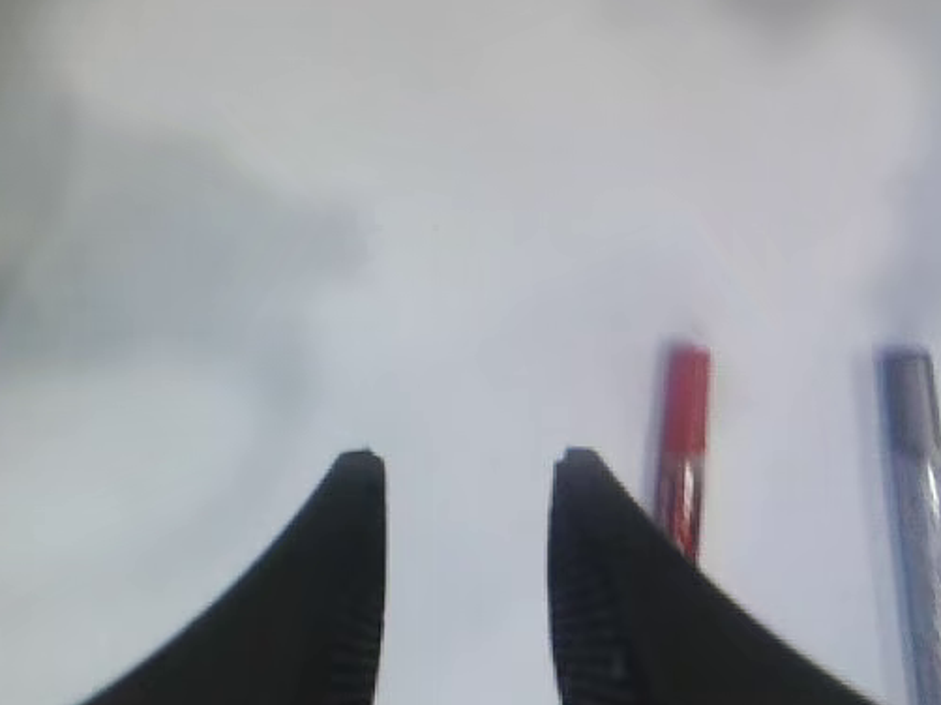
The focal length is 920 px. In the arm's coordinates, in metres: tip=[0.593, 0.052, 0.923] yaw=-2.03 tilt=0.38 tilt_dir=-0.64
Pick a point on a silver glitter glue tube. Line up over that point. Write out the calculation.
Silver glitter glue tube: pixel (925, 525)
Where the gripper would land: (426, 378)
Error right in the picture ≈ 0.150 m
Error up in the picture ≈ -0.043 m
Picture right, in the arm's axes = (cos(yaw), sin(yaw)) = (cos(-2.03), sin(-2.03)) = (-0.443, -0.896)
Picture up, in the arm's axes = (-sin(yaw), cos(yaw)) = (0.896, -0.443)
Move = error right × picture right + error up × picture up = 0.150 × (-0.443, -0.896) + (-0.043) × (0.896, -0.443) = (-0.105, -0.115) m
Target = tip + move = (0.593, 0.052) + (-0.105, -0.115) = (0.488, -0.063) m
Distance to move = √((-0.105)² + (-0.115)²) = 0.156 m
Lined up before the move (within 0.02 m)? 0.156 ≥ 0.02, so no
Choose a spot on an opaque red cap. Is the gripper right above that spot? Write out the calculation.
Opaque red cap: pixel (687, 381)
Where the gripper would land: (426, 378)
Error right in the picture ≈ 0.077 m
Error up in the picture ≈ 0.000 m
Picture right, in the arm's axes = (cos(yaw), sin(yaw)) = (cos(-2.03), sin(-2.03)) = (-0.443, -0.896)
Picture up, in the arm's axes = (-sin(yaw), cos(yaw)) = (0.896, -0.443)
Move = error right × picture right + error up × picture up = 0.077 × (-0.443, -0.896) + 0.000 × (0.896, -0.443) = (-0.034, -0.069) m
Target = tip + move = (0.593, 0.052) + (-0.034, -0.069) = (0.559, -0.017) m
Distance to move = √((-0.034)² + (-0.069)²) = 0.077 m
Lined up (within 0.02 m)? 0.077 ≥ 0.02, so no
